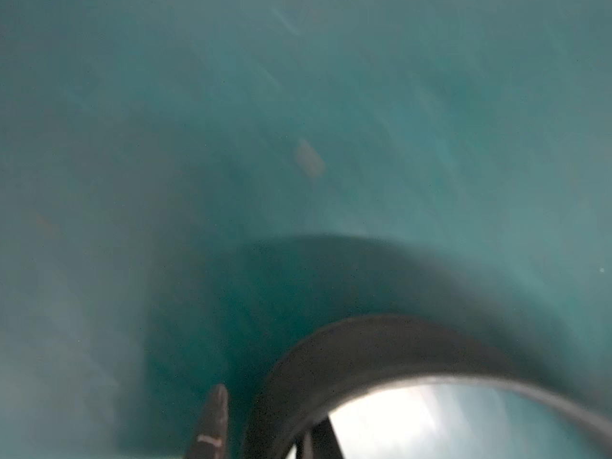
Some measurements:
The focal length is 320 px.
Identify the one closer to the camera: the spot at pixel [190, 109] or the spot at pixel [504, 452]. spot at pixel [190, 109]
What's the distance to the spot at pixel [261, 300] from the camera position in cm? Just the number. 9.7
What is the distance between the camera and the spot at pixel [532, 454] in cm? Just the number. 12.3
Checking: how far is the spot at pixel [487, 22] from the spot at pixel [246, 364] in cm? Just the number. 12.0
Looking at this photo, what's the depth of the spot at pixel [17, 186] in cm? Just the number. 7.6
